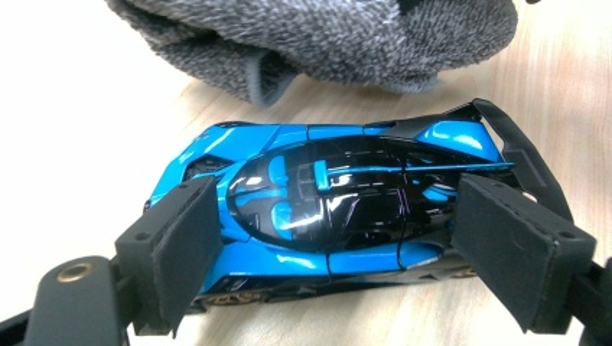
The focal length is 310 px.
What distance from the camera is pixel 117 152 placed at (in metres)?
0.14

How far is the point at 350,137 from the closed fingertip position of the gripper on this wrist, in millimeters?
24

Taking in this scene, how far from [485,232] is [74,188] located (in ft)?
0.50

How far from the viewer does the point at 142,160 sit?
141mm

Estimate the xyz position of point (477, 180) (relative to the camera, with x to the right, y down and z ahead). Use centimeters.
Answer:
(4.7, 0.2, 8.6)

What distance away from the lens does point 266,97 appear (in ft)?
0.43

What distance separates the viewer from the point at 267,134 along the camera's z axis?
12.6 cm

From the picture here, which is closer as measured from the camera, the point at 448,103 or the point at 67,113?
the point at 67,113

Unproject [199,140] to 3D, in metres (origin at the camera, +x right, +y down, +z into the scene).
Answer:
(-0.042, -0.013, 0.124)

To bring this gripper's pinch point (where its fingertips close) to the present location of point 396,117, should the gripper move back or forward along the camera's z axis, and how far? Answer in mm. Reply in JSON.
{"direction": "forward", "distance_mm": 59}

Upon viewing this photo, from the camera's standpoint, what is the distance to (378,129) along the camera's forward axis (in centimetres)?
13.0

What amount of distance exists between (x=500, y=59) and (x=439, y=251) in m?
0.17

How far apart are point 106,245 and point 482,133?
157 millimetres

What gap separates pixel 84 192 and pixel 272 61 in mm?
95

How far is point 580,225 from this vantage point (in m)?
0.15

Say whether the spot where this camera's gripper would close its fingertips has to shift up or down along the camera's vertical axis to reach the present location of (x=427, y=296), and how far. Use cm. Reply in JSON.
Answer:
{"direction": "down", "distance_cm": 4.1}

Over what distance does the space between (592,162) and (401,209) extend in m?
0.14

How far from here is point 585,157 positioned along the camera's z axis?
17.2 cm

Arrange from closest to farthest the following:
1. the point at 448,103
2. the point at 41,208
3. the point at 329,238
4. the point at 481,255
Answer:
the point at 481,255, the point at 329,238, the point at 41,208, the point at 448,103

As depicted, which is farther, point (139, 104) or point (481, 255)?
point (139, 104)

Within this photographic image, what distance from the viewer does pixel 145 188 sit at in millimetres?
134

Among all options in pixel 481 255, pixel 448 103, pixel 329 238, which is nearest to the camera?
pixel 481 255

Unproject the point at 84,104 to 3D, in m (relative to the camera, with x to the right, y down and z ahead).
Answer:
(-0.110, -0.034, 0.154)

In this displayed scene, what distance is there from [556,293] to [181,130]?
0.15 m

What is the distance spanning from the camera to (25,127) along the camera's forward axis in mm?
144

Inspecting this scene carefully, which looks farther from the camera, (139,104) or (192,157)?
(139,104)

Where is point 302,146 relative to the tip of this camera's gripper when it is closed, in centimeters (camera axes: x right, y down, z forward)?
(-1.1, -1.8, 0.7)
